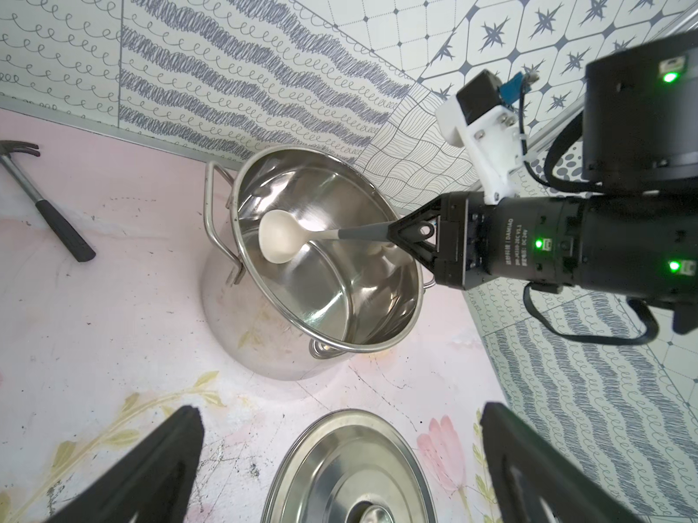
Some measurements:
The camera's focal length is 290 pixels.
- Which of the surface at (x=597, y=89) and the surface at (x=458, y=104) is at the front, depth-wise?
Options: the surface at (x=458, y=104) | the surface at (x=597, y=89)
- the surface at (x=597, y=89)
- Which of the surface at (x=280, y=37) and the surface at (x=439, y=246) is at the front, depth-wise?
Options: the surface at (x=439, y=246) | the surface at (x=280, y=37)
- the surface at (x=439, y=246)
- Which of the surface at (x=125, y=373) and the surface at (x=192, y=129) is at the front, depth-wise?
Options: the surface at (x=192, y=129) | the surface at (x=125, y=373)
- the surface at (x=125, y=373)
- How long would a straight line from the surface at (x=439, y=246) to the surface at (x=125, y=373) be?
Options: 1.267 m | 0.657 m | 0.340 m
- 0.340 m
- Estimate the camera's range to the surface at (x=295, y=322).
Options: 0.259 m | 0.487 m
- 0.259 m
